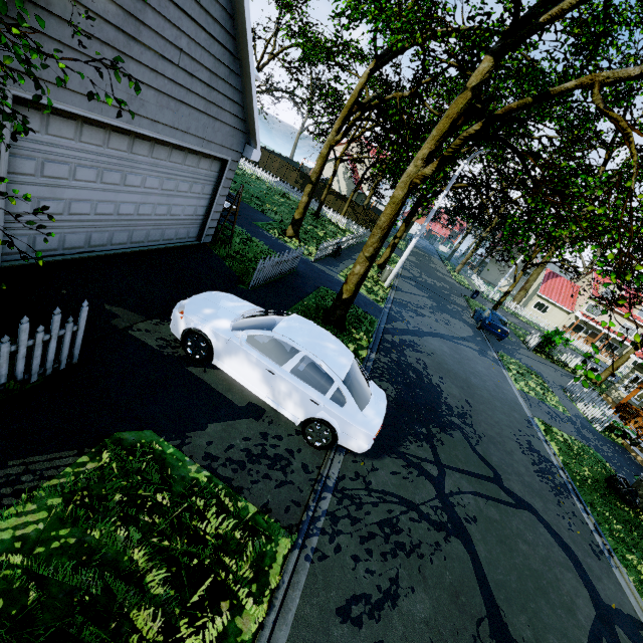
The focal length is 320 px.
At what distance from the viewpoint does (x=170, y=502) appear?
3.93m

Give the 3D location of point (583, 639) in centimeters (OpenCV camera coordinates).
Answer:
(424, 515, 521)

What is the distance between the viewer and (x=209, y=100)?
687cm

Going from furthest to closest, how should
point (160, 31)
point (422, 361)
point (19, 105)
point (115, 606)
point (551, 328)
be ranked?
point (551, 328) → point (422, 361) → point (160, 31) → point (19, 105) → point (115, 606)

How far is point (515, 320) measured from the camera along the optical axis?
3566 cm

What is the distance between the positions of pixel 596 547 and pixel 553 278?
48.1 m

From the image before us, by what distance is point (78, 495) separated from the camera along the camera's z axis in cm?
353

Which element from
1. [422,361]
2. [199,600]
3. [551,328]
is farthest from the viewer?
[551,328]

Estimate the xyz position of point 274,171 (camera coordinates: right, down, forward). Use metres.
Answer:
(-6.16, -19.81, 42.41)

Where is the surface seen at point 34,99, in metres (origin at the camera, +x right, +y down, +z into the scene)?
(-1.63, -1.26, 1.83)

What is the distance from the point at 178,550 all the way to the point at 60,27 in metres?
6.50

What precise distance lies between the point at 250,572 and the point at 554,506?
810 centimetres

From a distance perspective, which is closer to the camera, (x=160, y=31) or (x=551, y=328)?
(x=160, y=31)

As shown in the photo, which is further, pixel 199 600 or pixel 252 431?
pixel 252 431

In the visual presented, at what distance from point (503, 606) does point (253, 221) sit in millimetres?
16128

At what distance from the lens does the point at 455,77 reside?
9820 mm

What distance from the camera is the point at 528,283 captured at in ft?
139

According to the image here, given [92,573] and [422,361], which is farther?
[422,361]

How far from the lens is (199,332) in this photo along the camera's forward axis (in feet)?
19.0

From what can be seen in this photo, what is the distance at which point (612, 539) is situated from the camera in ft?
26.6

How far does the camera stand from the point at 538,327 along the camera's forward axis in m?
40.6

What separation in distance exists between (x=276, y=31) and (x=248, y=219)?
21318 mm

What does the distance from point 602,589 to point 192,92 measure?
12.8 metres
